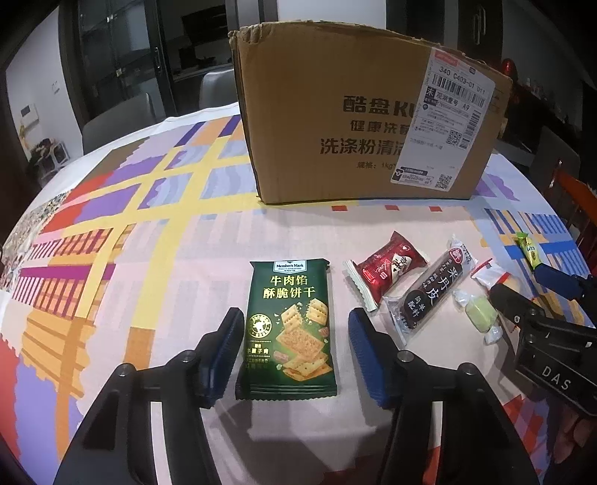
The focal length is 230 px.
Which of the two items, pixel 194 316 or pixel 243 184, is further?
pixel 243 184

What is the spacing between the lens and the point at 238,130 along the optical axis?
0.346 metres

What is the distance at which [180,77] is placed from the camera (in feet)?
7.284

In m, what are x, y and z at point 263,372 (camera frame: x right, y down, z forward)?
(-0.017, 0.062, 0.108)

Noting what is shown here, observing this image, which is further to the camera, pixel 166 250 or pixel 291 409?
pixel 166 250

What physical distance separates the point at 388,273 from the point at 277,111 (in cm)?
12.8

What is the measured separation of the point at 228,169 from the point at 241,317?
7.77 inches

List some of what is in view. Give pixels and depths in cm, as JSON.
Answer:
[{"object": "green cracker pack", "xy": [288, 328], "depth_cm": 12.0}, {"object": "dark bar", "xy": [433, 295], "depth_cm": 12.1}, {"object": "red packet", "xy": [386, 269], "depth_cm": 13.3}, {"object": "cardboard box", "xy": [365, 123], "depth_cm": 14.1}, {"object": "small green candy", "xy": [479, 317], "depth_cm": 11.6}]

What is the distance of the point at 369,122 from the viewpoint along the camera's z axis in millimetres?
141

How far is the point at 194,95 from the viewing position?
96.83 inches

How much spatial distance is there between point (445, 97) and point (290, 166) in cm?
14.0

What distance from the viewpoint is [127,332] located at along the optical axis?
12.8 cm

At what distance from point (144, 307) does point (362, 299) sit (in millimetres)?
157

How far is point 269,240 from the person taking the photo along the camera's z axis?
0.177 metres

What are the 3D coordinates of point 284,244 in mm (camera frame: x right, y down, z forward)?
(-8, -7, 174)

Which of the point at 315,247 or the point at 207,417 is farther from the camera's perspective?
the point at 315,247

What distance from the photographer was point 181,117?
0.501 m

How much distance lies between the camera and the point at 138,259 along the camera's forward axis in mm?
171
